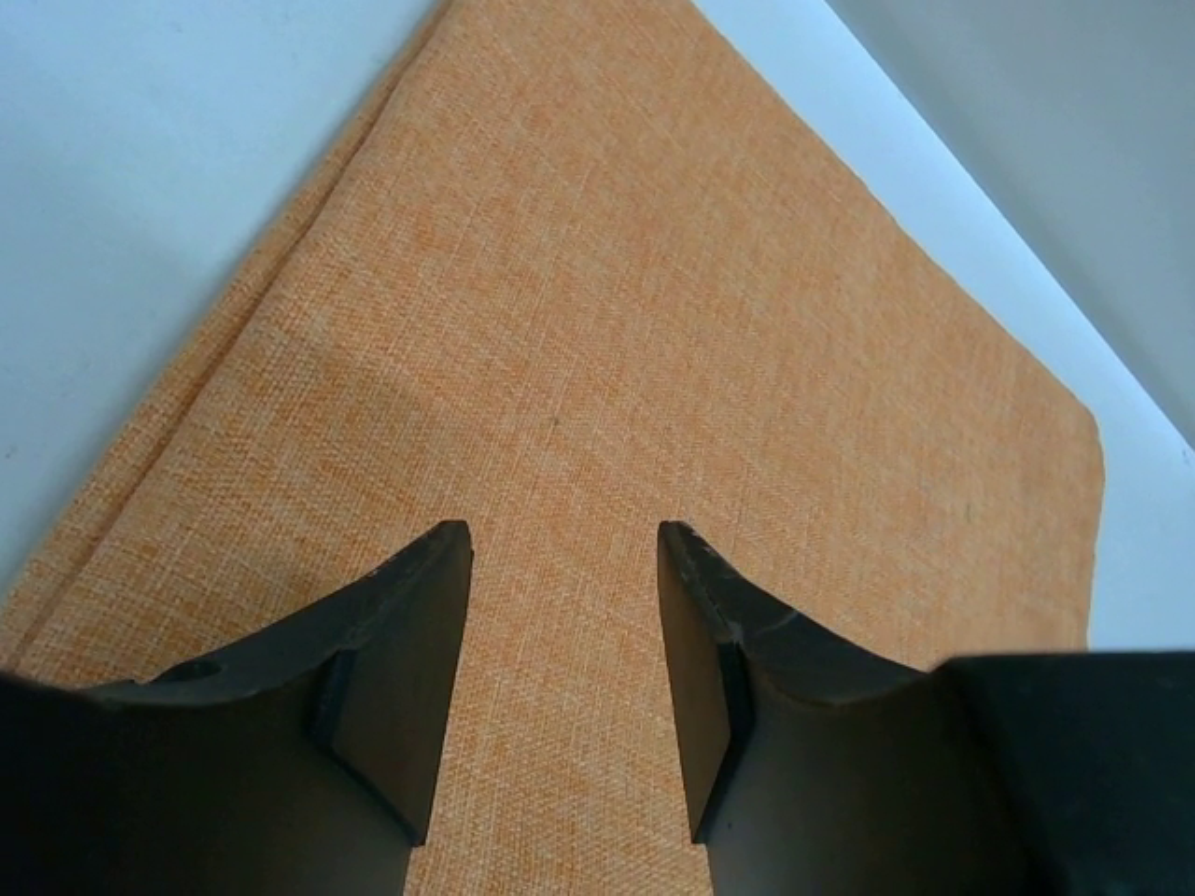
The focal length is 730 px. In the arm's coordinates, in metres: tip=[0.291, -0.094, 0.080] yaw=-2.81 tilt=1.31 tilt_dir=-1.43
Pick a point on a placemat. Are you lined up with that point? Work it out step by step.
Placemat: pixel (618, 320)
Where the gripper would land if lowered straight down: (443, 585)
Offset right in the image ~ 0.060 m
Offset up in the image ~ 0.103 m
Image right, in the arm's axes = (cos(yaw), sin(yaw)) = (cos(-2.81), sin(-2.81)) = (-0.946, -0.326)
Image up, in the arm's axes = (-sin(yaw), cos(yaw)) = (0.326, -0.946)
Move = offset right * image right + offset up * image up = 0.060 * (-0.946, -0.326) + 0.103 * (0.326, -0.946) = (-0.023, -0.117) m
Target = tip + move = (0.291, -0.094) + (-0.023, -0.117) = (0.268, -0.211) m
Distance to move = sqrt((-0.023)**2 + (-0.117)**2) = 0.119 m
Lined up (within 0.02 m)? 0.119 >= 0.02, so no
